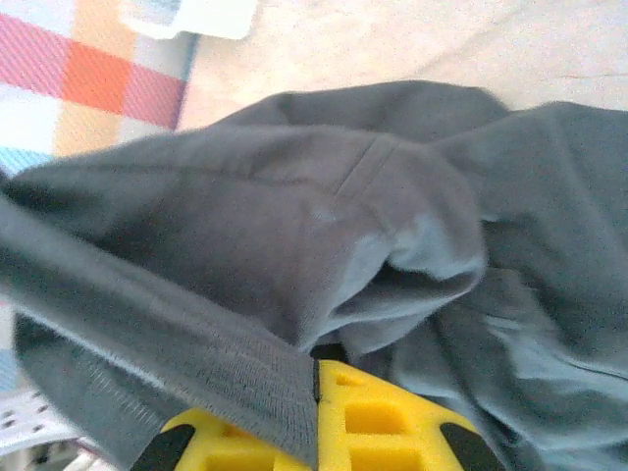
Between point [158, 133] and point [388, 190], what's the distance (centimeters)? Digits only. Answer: 63.2
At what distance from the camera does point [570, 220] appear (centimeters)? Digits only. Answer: 20.4
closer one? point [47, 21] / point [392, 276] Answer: point [392, 276]
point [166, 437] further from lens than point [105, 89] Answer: no
